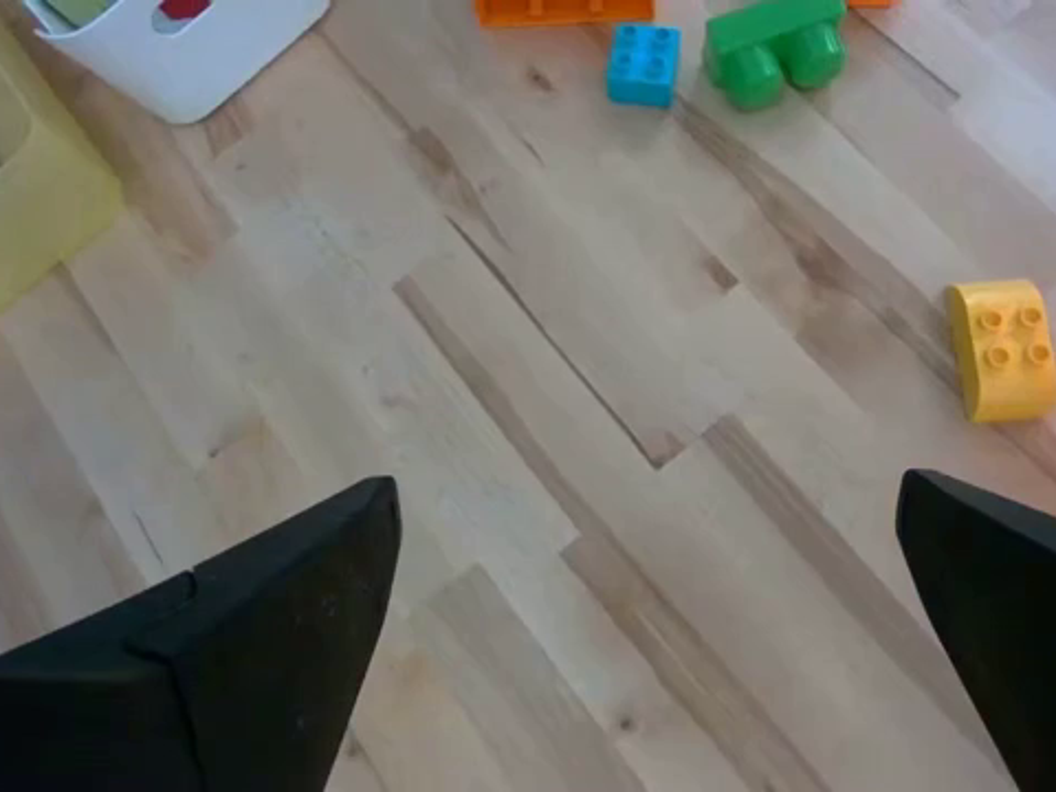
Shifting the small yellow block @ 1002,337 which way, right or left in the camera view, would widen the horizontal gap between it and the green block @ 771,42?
right
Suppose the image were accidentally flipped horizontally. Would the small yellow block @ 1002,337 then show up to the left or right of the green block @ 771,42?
left
